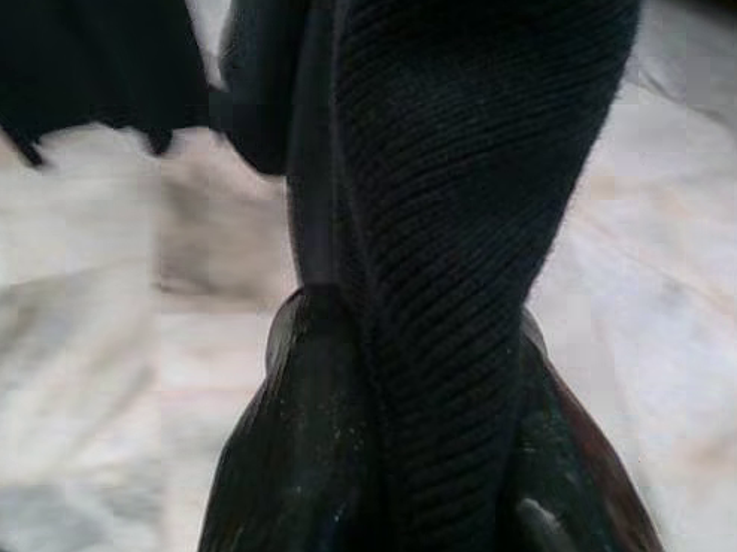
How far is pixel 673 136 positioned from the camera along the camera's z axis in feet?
3.162

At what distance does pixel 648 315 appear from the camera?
2.752 ft

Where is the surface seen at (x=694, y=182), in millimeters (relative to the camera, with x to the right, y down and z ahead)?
(497, -143, 925)

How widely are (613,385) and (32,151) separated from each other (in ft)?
2.811

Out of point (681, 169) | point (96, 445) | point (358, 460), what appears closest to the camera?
point (358, 460)

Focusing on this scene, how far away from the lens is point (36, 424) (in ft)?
2.649

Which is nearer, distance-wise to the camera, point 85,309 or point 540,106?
point 540,106

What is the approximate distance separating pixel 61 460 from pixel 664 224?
0.905 metres

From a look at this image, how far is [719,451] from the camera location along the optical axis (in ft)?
2.544

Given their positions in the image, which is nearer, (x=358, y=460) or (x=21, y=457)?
(x=358, y=460)

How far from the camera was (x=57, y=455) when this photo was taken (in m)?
0.790

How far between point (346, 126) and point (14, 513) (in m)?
0.898

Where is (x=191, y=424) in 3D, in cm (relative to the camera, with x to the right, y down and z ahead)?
(-23.4, 19.6, 79.7)

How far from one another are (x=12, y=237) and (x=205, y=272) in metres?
0.326

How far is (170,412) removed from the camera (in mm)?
805

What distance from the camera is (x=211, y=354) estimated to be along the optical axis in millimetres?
834

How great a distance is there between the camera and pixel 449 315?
0.057m

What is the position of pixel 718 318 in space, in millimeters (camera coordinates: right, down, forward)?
(481, 58, 836)

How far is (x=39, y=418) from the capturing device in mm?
811

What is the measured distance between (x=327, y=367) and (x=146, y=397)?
82.2cm

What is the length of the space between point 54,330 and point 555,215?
93.1cm

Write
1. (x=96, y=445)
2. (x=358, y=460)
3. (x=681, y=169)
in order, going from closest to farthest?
(x=358, y=460), (x=96, y=445), (x=681, y=169)
